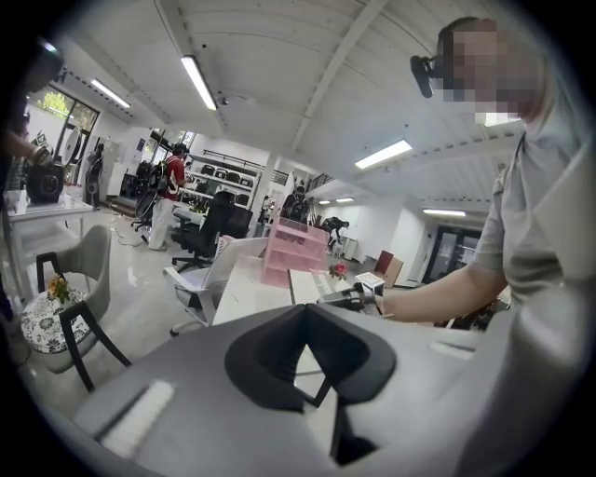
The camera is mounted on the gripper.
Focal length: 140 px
Q: distance from camera to pixel x=417, y=188 in meters?
A: 2.98
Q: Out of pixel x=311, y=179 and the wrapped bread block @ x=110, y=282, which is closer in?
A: Not in this picture
Q: Point to any organizer, then give the depth in meters.
A: x=296, y=253, 0.59 metres
